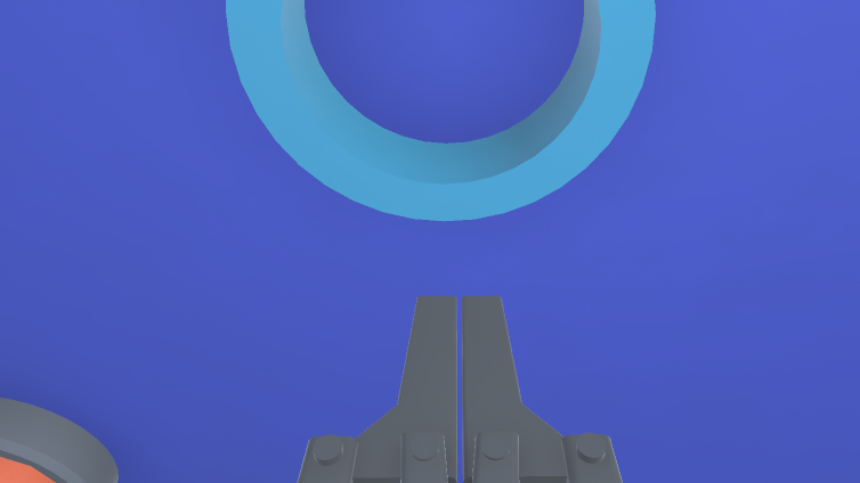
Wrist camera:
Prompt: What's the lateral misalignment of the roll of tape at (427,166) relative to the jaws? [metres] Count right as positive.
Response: -0.009

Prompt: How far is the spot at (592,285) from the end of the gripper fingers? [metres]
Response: 0.097

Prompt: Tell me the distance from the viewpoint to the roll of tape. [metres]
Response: 0.171

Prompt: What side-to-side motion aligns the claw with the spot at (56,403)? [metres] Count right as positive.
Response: -0.172

